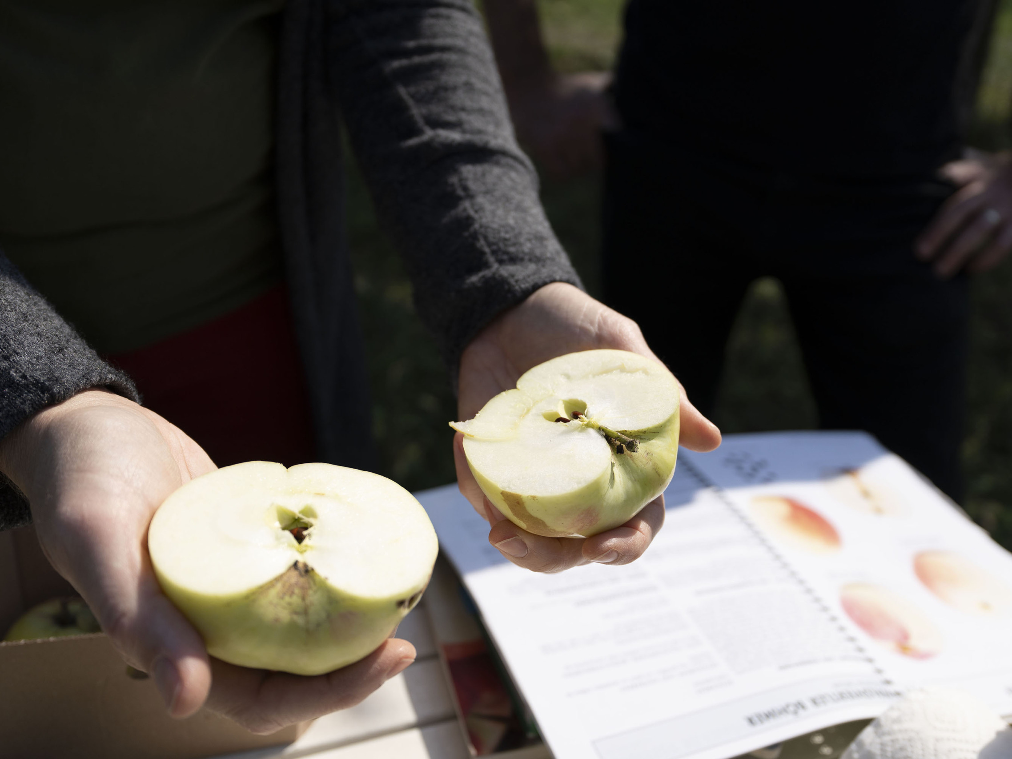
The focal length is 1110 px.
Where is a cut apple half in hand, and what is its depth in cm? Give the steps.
Pixel: (293, 561)
Opposite edges: (152, 556), (431, 568)
Apparent size = √((431 − 152)² + (568 − 556)²) = 279 px
True size ≈ 10.0 cm
Depth = focal length × true size ÷ apparent size = 1110 × 10.0 ÷ 279 = 39.8 cm
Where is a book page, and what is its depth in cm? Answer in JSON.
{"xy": [898, 566], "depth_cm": 60.2}
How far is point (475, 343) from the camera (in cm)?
54.1
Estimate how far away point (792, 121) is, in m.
0.72
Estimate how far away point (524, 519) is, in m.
0.44
